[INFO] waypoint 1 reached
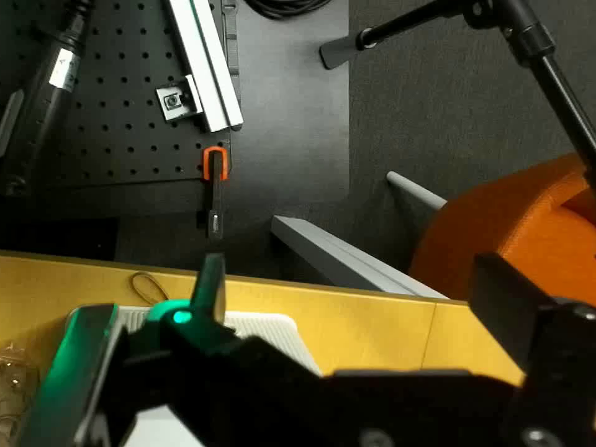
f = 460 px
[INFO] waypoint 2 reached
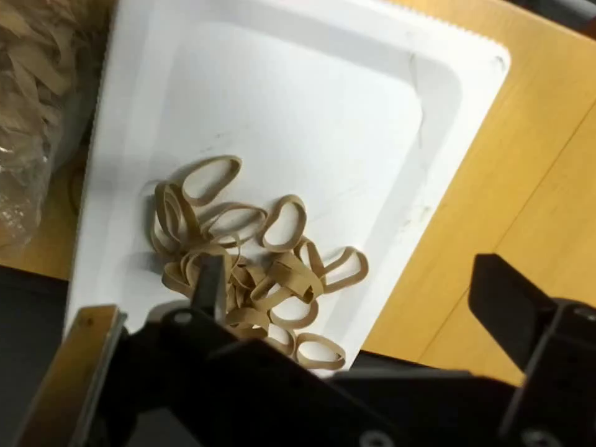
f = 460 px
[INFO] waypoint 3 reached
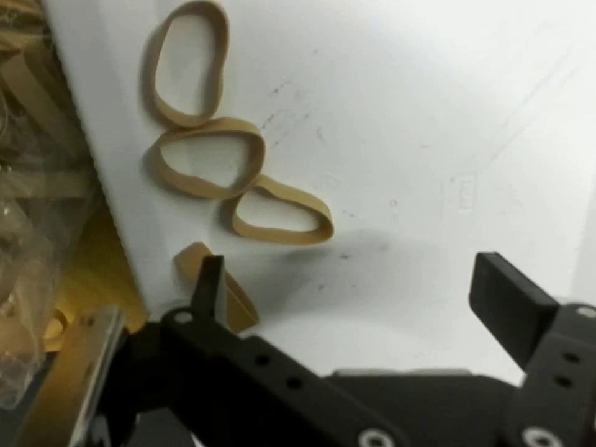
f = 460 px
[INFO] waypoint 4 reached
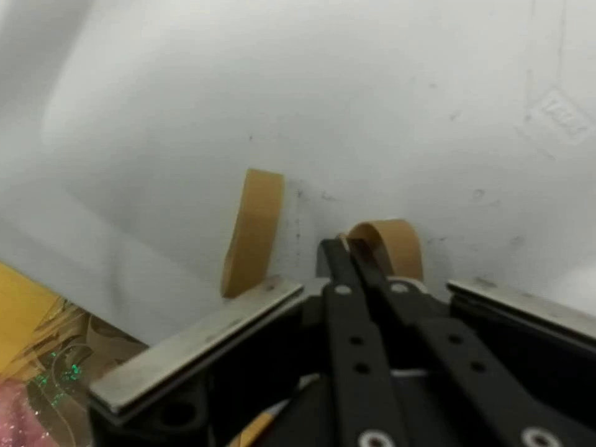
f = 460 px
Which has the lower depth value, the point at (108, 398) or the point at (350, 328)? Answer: The point at (108, 398)
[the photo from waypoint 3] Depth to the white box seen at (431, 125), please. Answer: 21 centimetres
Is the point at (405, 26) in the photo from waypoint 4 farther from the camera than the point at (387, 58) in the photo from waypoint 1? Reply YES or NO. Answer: NO
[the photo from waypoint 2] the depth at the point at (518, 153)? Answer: 54 centimetres
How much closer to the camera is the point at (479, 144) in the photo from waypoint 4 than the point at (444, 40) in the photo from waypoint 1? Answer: 139 centimetres
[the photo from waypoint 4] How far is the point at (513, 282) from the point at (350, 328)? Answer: 11 centimetres
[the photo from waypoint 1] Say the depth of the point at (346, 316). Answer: 63 centimetres
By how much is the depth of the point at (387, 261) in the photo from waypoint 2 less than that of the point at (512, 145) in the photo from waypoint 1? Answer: 129 centimetres
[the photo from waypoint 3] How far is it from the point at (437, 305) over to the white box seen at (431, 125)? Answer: 10 centimetres
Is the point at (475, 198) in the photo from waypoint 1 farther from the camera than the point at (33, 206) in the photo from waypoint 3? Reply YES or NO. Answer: YES
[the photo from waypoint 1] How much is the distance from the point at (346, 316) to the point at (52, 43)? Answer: 48 centimetres
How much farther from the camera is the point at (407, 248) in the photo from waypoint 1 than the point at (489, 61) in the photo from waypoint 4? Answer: 149 centimetres
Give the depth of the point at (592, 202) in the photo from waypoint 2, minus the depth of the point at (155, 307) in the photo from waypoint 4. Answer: 40 centimetres
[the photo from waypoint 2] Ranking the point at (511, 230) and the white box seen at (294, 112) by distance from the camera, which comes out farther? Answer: The point at (511, 230)
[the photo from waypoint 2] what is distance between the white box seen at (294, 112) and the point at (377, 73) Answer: 6 centimetres
